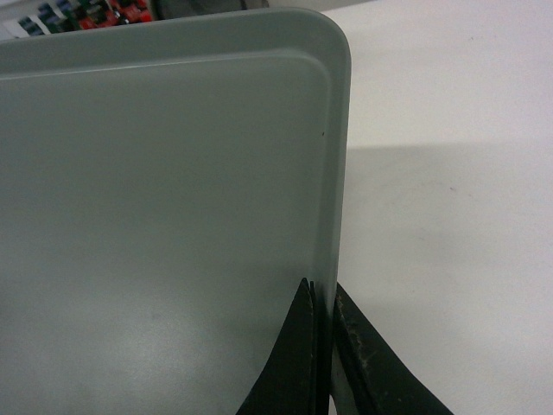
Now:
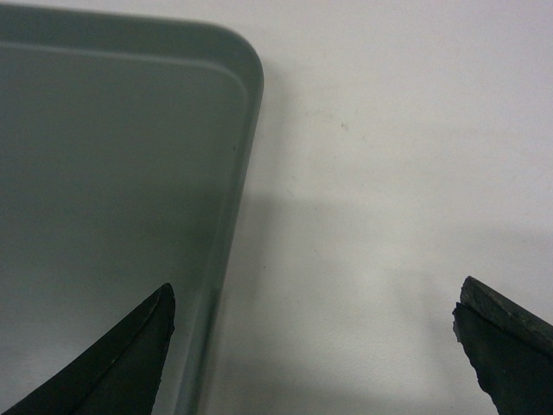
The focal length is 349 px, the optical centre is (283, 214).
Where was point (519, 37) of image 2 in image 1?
out of view
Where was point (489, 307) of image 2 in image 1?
on the gripper
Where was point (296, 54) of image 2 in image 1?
[407, 150]
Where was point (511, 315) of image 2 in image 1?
on the gripper
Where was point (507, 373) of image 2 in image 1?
on the gripper
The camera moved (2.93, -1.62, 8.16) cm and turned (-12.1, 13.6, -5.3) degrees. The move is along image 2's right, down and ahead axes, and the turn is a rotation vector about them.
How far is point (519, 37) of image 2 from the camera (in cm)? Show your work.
Match in image 1: out of view, so can't triangulate
Estimated depth ≈ 17.6 cm
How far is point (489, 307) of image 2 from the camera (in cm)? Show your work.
Match in image 1: it moves with the camera, so can't triangulate
Estimated depth ≈ 8.9 cm
